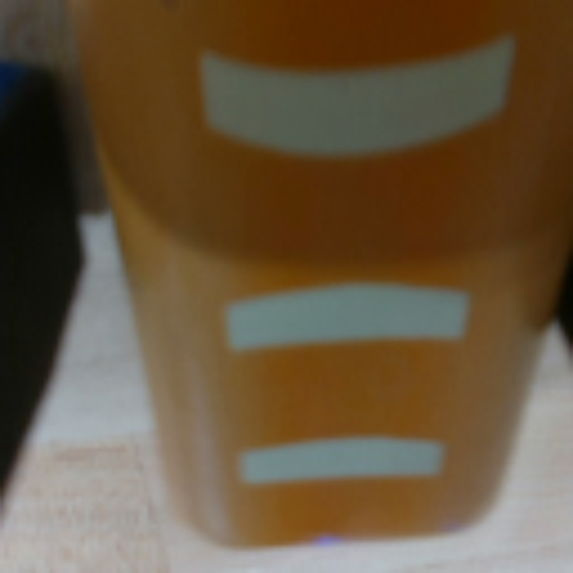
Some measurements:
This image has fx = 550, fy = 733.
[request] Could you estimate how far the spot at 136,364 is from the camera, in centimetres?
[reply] 9
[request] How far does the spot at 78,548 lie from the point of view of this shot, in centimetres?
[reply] 11
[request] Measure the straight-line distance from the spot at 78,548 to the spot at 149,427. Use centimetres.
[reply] 3
